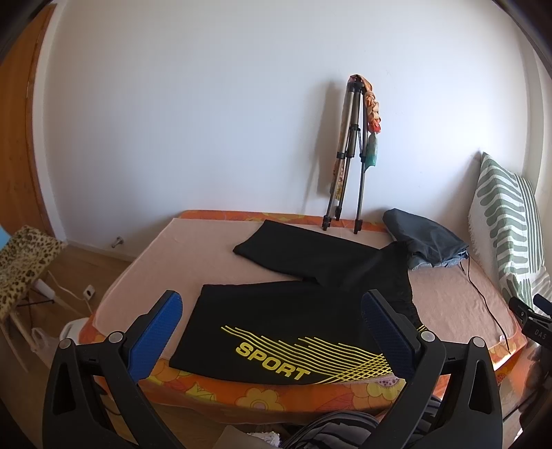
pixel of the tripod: (348,155)
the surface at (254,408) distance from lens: 8.9 inches
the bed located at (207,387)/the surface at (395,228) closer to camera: the bed located at (207,387)
